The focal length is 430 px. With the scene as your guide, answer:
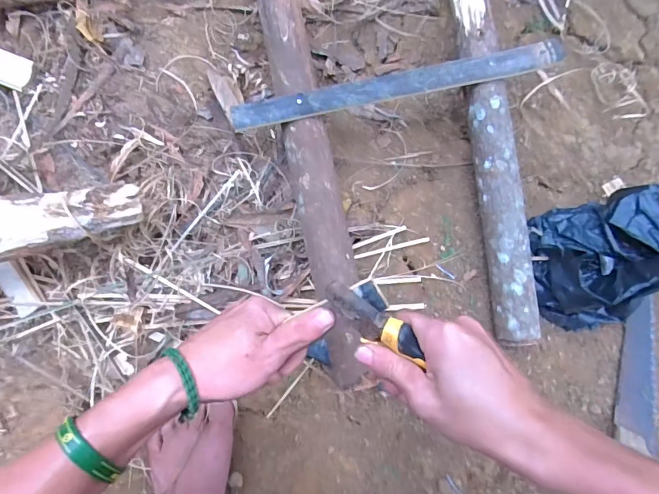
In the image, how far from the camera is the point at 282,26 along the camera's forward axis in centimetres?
53.2

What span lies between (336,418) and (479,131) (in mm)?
398

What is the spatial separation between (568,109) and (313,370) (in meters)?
0.512

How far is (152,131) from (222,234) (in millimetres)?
164

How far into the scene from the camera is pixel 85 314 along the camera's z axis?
0.522 m

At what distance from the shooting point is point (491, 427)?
27.6cm

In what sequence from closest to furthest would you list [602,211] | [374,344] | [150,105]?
[374,344] → [602,211] → [150,105]

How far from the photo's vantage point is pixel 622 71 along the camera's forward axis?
62.5cm

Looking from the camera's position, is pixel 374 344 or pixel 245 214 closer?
pixel 374 344

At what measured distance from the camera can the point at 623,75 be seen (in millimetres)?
626

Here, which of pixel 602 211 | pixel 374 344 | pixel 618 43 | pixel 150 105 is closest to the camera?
pixel 374 344

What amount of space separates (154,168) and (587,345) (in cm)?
59.9

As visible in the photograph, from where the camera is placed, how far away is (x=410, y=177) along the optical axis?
1.939ft

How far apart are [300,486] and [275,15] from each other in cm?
57.6

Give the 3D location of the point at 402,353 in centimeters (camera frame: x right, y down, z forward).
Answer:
(5.4, 8.0, 32.2)

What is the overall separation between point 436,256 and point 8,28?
646 millimetres

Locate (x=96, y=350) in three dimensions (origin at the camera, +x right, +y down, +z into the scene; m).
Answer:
(-0.281, 0.125, 0.527)

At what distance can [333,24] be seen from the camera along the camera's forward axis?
618 millimetres

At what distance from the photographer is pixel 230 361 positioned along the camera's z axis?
1.026ft

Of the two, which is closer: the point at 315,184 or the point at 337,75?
the point at 315,184

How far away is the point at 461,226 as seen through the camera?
582mm

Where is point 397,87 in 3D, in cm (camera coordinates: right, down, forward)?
(8.2, -19.1, 51.7)
